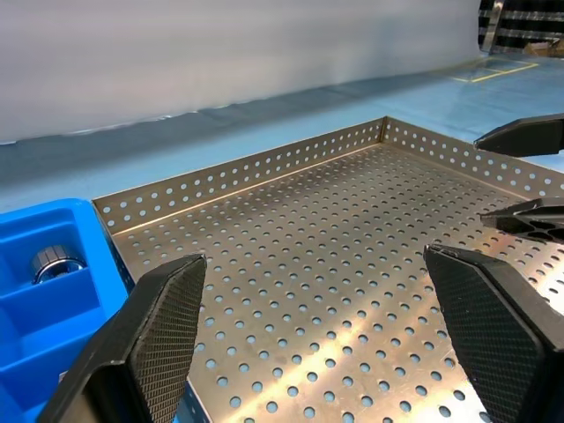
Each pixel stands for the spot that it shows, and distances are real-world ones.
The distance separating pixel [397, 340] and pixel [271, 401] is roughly 92 millimeters.
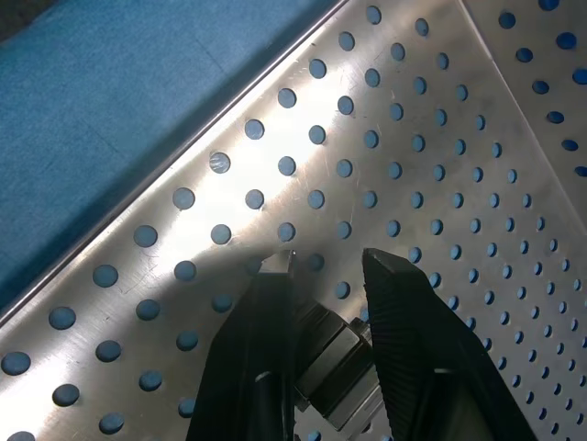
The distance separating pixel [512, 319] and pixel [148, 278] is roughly 165 millimeters.
